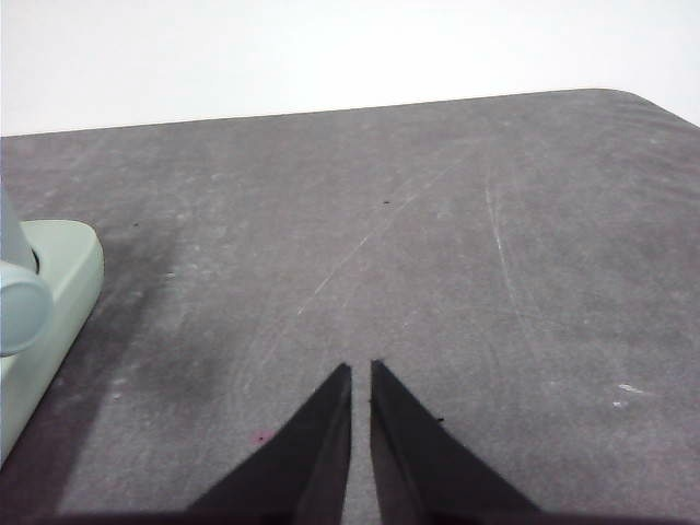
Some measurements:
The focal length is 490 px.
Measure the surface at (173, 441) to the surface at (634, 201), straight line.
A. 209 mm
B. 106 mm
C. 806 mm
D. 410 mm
D

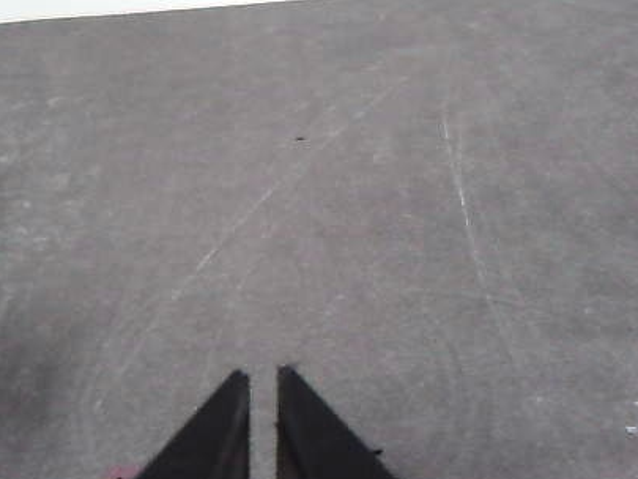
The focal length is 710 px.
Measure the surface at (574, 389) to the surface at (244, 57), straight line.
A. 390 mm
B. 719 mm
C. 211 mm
A

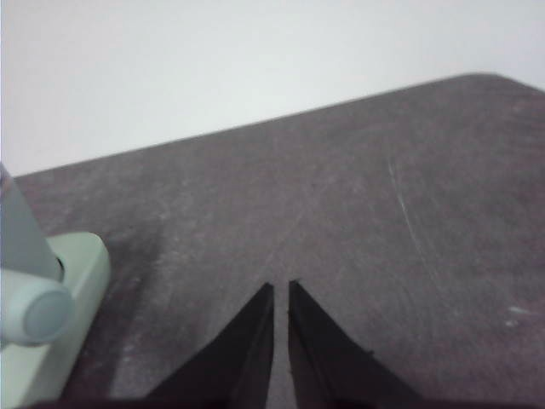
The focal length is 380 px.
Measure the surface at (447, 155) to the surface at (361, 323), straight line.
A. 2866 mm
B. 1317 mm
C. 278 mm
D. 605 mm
C

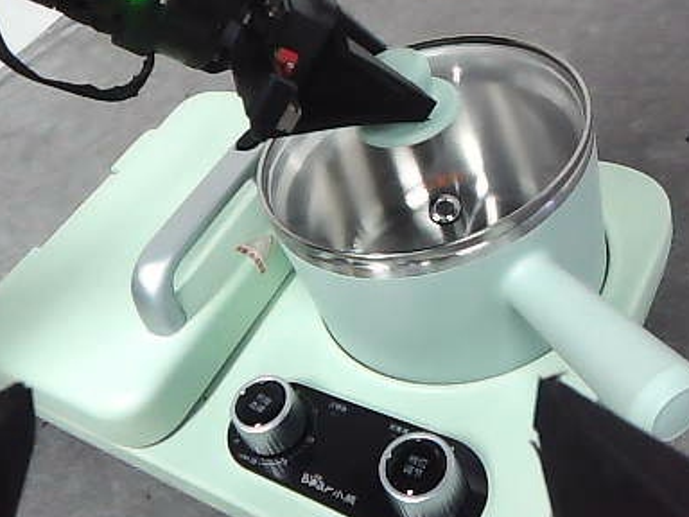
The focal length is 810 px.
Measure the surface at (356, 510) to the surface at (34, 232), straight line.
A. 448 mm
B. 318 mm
A

